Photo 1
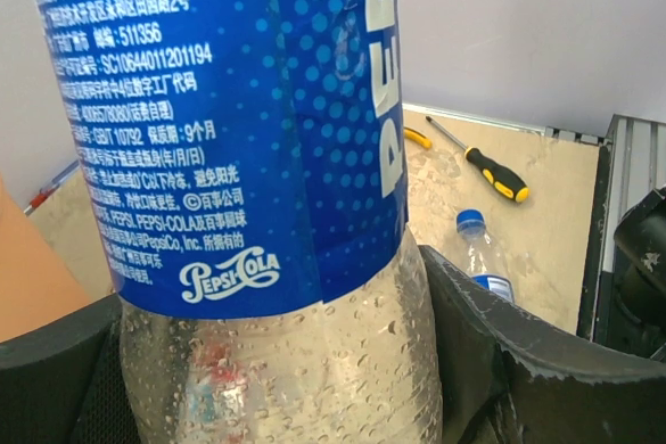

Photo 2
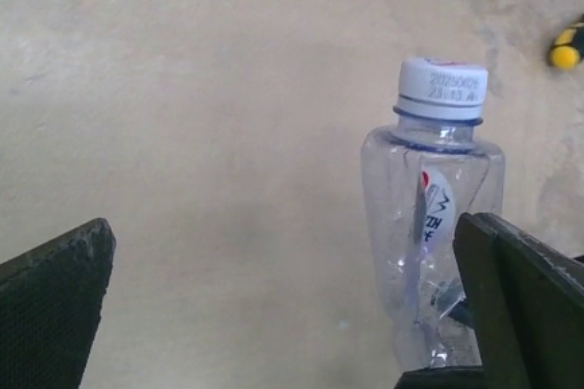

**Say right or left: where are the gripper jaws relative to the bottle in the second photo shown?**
Left

